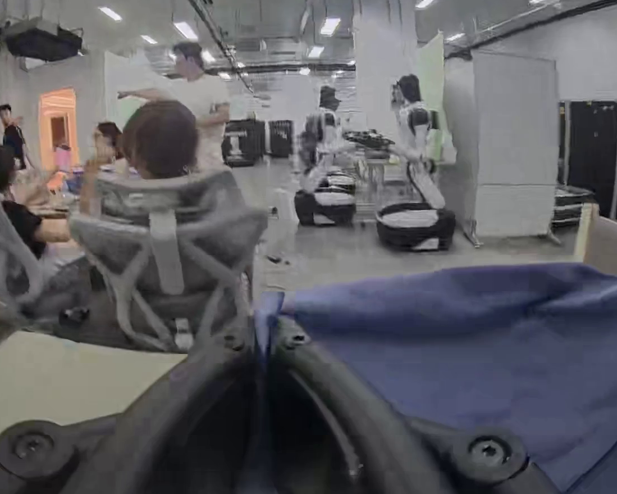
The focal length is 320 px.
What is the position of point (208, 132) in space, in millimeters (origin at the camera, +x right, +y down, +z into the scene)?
(-657, -747, 1940)

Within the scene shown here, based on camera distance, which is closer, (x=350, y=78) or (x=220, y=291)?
(x=220, y=291)

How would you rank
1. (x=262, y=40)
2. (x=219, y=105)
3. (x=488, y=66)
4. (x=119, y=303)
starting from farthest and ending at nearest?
1. (x=262, y=40)
2. (x=488, y=66)
3. (x=219, y=105)
4. (x=119, y=303)

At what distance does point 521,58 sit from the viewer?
2178 millimetres

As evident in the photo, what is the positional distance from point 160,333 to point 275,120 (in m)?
6.930

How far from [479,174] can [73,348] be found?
3.084 m

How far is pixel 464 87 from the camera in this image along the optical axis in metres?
2.605

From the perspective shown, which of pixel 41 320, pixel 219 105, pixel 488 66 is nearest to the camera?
pixel 41 320

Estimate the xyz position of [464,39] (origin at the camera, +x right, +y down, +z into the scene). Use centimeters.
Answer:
(366.4, -431.4, 556.7)

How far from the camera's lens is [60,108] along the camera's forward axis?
4.719 meters

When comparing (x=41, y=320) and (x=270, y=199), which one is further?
(x=270, y=199)

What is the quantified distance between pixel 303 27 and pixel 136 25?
4.081 metres

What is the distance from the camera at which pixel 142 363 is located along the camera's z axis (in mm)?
793

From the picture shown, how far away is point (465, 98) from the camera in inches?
104.15

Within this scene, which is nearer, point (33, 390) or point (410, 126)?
point (33, 390)

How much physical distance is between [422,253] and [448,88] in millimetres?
1787

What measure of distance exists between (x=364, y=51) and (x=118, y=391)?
5.772m

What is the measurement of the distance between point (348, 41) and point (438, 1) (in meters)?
2.328

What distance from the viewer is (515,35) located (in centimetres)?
547.4

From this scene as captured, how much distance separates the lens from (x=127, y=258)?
70.2 cm

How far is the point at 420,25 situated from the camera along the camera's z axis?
535.9 centimetres

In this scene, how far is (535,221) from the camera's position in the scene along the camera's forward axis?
9.012 feet

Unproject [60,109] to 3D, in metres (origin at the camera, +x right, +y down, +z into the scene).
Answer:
(-5.059, -2.626, 4.727)
